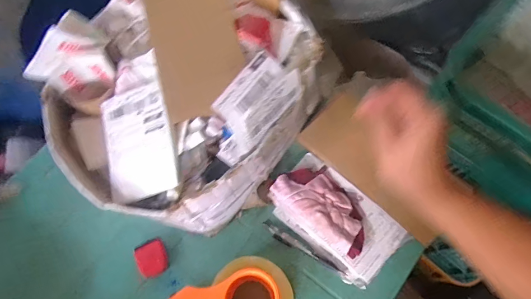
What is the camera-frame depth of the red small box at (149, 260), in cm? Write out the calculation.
Edges: (145, 242), (158, 275)
Real size across the view: about 5.5 cm
Size in the image = sqrt((158 - 145)^2 + (275 - 242)^2) = 35 px
Focal length: about 360 px
Depth = focal length * real size / size in the image = 360 * 5.5 / 35 = 56.6 cm
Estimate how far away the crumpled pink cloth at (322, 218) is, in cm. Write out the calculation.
Edges: (277, 178), (362, 251)
Real size across the view: about 17.5 cm
Size in the image = sqrt((362 - 277)^2 + (251 - 178)^2) = 112 px
Depth = focal length * real size / size in the image = 360 * 17.5 / 112 = 56.2 cm
